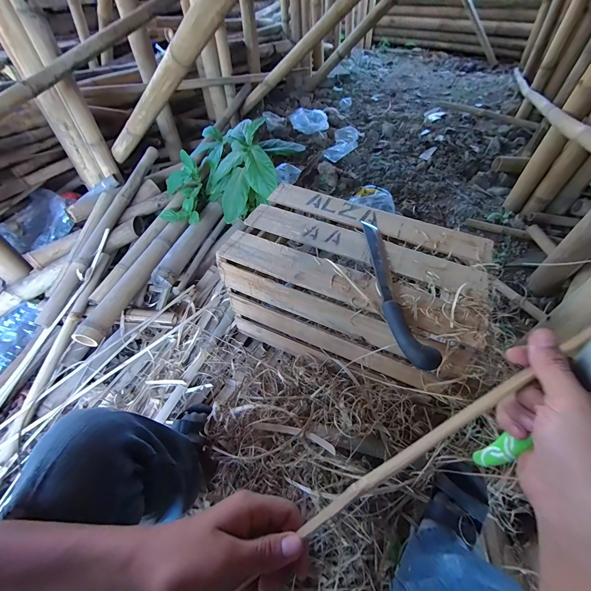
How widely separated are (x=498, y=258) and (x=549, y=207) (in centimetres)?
39.1

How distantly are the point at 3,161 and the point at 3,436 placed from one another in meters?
1.082

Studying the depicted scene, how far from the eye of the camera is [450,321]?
20.73 inches

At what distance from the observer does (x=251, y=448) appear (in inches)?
25.81

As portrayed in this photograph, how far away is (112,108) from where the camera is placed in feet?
4.351

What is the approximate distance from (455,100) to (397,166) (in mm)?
1148

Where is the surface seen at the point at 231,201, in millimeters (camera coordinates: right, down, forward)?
(-259, -378, 1101)

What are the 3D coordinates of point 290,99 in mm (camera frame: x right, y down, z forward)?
(-42, -1543, 2159)

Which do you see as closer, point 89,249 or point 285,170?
point 89,249

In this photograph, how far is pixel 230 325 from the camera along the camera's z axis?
3.074ft

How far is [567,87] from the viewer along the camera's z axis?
50.79 inches

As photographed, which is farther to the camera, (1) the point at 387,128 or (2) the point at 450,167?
(1) the point at 387,128

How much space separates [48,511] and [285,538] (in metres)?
0.251

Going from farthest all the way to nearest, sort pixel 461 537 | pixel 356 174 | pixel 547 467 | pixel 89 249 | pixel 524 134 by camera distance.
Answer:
pixel 524 134 > pixel 356 174 > pixel 89 249 > pixel 461 537 > pixel 547 467

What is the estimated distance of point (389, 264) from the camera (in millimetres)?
624

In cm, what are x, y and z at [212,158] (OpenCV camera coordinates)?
(-36.6, -60.4, 121.0)

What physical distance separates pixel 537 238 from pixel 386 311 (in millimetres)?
1044

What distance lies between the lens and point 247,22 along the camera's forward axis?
5.488 feet

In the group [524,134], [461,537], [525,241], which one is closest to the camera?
[461,537]

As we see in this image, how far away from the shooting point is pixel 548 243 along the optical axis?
110.9 centimetres

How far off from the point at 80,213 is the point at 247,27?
1560 mm

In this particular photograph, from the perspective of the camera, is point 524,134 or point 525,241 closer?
point 525,241

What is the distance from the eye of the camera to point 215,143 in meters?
1.261
